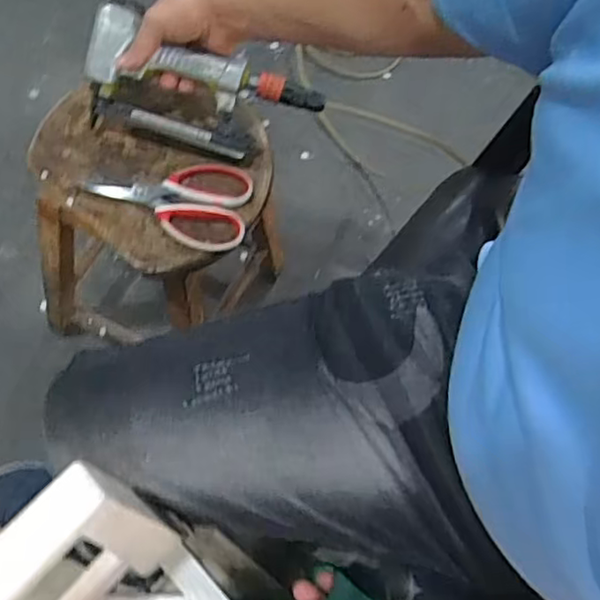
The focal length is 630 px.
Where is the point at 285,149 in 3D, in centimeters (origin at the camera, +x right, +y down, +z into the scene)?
(-2.9, -28.8, 117.3)

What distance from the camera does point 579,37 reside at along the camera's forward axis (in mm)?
268

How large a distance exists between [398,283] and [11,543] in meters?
0.33

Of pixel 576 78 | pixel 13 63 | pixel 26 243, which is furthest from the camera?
pixel 13 63

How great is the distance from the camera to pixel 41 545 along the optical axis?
0.37 metres

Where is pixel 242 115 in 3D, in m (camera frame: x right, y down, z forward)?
(-0.065, -0.208, 0.682)

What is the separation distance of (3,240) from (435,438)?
88.0cm

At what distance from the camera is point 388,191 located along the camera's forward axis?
3.936ft

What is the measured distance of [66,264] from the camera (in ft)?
2.46

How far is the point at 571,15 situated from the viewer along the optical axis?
10.59 inches

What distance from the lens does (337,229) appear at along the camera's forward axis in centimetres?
114.7

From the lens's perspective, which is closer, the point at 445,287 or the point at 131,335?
the point at 445,287

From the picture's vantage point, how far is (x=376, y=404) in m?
0.49

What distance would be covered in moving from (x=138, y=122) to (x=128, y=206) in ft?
0.31

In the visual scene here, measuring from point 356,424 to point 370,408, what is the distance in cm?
1.6

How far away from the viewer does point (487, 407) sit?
0.41 metres

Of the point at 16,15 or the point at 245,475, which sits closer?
the point at 245,475

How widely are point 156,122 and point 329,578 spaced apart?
0.46 m

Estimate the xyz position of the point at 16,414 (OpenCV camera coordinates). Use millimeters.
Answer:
(-432, 173, 937)

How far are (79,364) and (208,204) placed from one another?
21.5cm

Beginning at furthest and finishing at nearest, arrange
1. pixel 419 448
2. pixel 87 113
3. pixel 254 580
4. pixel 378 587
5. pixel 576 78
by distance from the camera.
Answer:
pixel 254 580
pixel 87 113
pixel 378 587
pixel 419 448
pixel 576 78

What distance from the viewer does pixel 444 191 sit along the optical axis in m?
0.73

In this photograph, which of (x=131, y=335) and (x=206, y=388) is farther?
(x=131, y=335)
